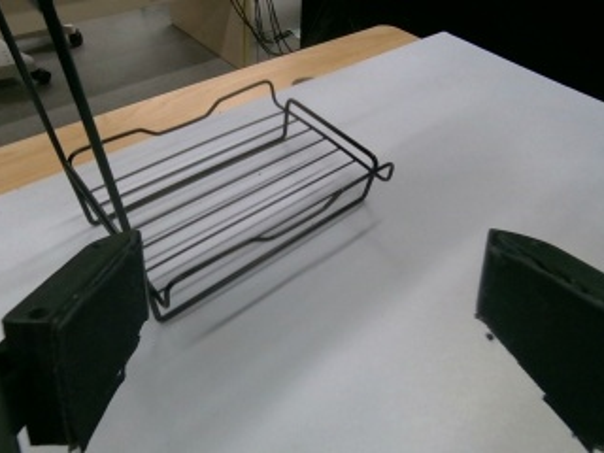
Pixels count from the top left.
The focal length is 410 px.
I need to know: is the point at (x=201, y=170) over 30 in from the camera? (Y/N)
Answer: N
Camera-to-point at (x=219, y=51) range?
Answer: 71.1 in
what depth is the point at (x=467, y=80) at
Answer: 20.9 in
